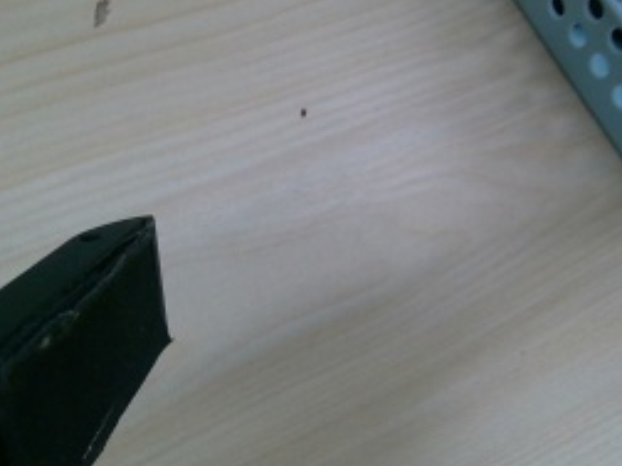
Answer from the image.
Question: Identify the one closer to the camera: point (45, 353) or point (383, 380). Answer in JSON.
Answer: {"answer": "point (45, 353)"}

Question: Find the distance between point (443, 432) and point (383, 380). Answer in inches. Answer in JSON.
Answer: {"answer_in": 1.0}

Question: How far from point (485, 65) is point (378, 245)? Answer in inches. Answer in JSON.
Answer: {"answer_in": 3.6}

